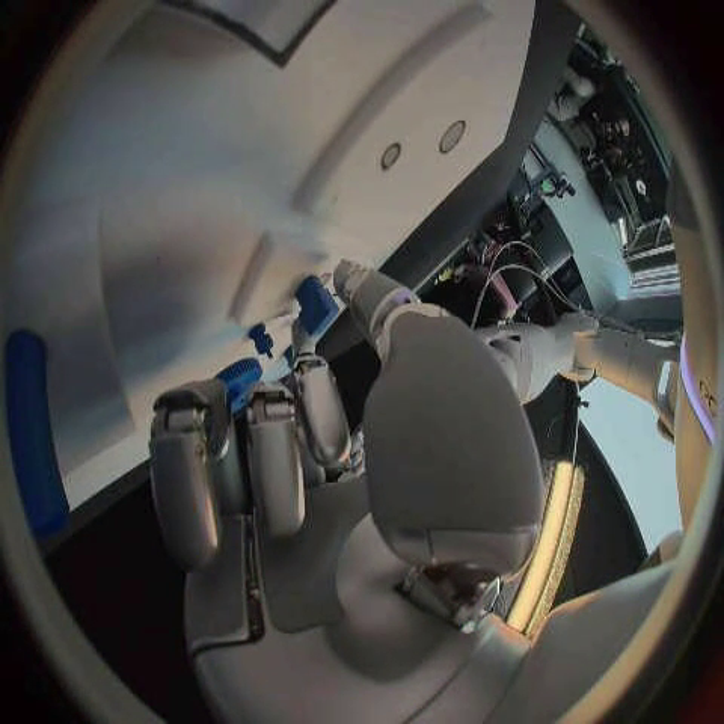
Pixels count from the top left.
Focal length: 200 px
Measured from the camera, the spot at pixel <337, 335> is 37 cm away.
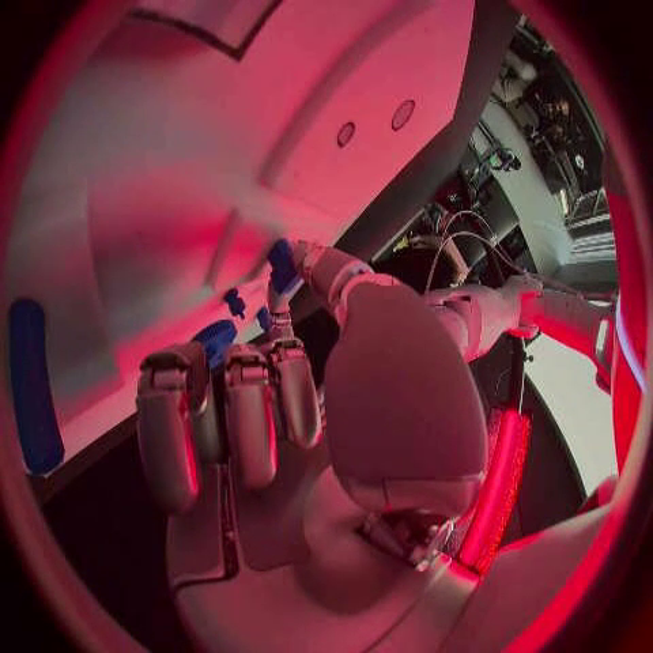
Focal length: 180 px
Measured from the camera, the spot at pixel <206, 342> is 15 cm away.
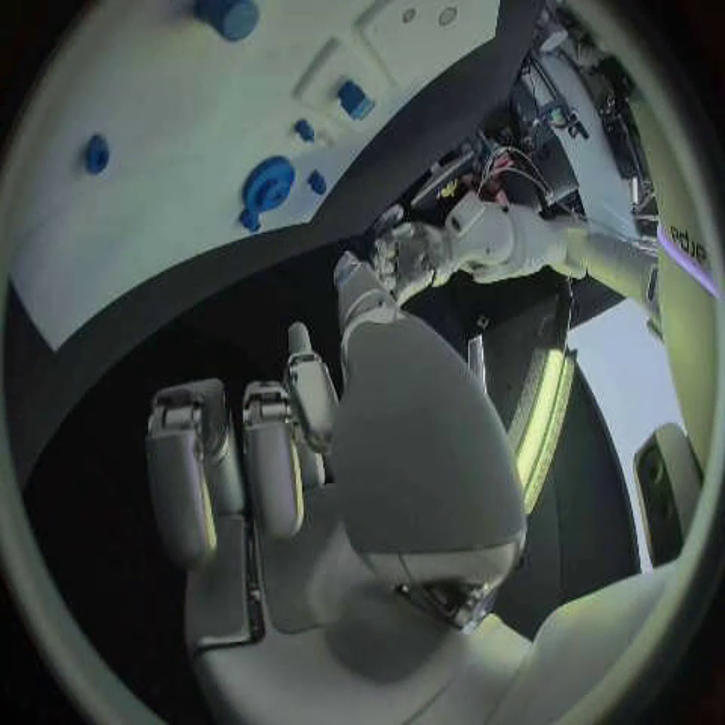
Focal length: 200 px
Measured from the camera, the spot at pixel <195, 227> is 15 cm away.
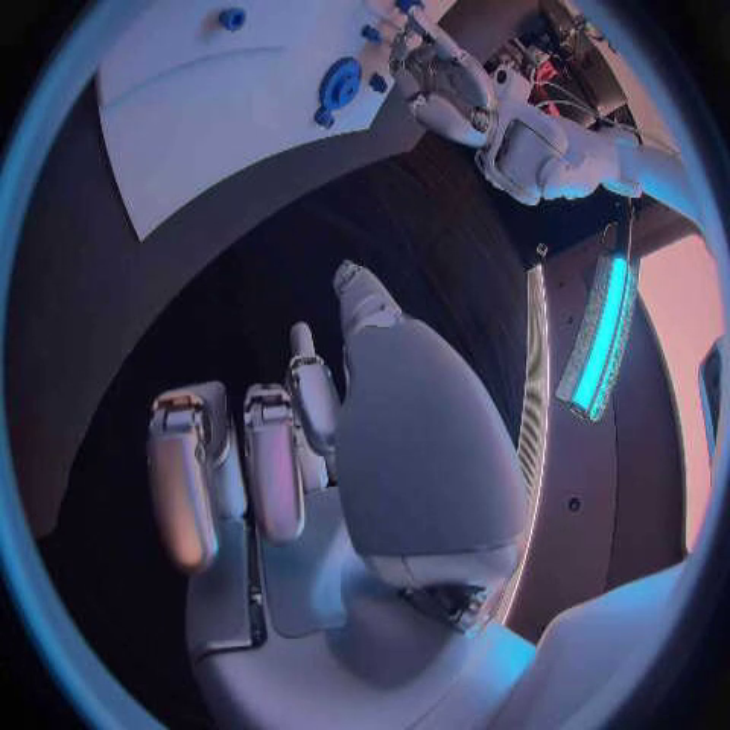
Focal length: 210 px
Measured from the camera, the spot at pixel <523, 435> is 125 cm away.
